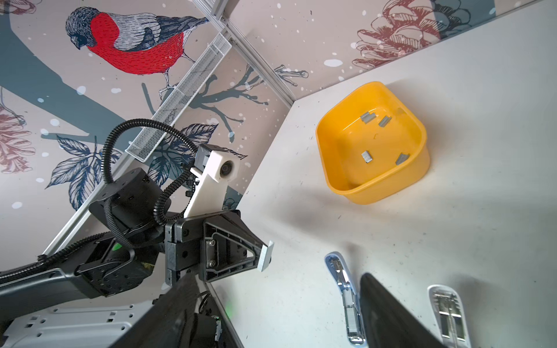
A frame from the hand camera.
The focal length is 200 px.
**With the origin at the white stapler seen at (448, 316) and x increasing to the left in the image, is the blue-grey stapler seen at (346, 301)'s x coordinate negative or positive?**
positive

**After rotating the image 360 degrees, is the blue-grey stapler seen at (346, 301) on the left or right of the white stapler seen at (448, 316)?**
left

